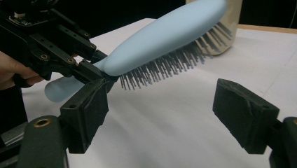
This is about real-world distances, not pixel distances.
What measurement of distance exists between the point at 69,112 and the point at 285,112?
21.9 centimetres

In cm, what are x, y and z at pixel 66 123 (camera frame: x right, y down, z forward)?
(-3.5, 1.7, 6.5)

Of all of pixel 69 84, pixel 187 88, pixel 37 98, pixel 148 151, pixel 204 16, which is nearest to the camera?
pixel 204 16

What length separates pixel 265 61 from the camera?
259 millimetres

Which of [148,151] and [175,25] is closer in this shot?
[175,25]

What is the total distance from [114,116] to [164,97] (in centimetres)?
7.6

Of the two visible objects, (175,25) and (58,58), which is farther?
(58,58)

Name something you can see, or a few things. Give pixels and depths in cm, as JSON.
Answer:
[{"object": "hairbrush", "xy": [165, 38], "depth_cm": 11.6}]

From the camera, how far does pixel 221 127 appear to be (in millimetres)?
170

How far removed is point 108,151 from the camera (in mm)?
165

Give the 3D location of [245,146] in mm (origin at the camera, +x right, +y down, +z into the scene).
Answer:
(47, 30, 74)

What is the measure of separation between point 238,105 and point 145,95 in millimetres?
165

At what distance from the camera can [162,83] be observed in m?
0.253

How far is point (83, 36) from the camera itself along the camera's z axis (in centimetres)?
18.7

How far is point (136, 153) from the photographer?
0.159 metres

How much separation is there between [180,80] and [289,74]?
0.524ft

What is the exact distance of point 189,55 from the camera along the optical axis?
133 mm

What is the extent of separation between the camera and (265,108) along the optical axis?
0.066 metres
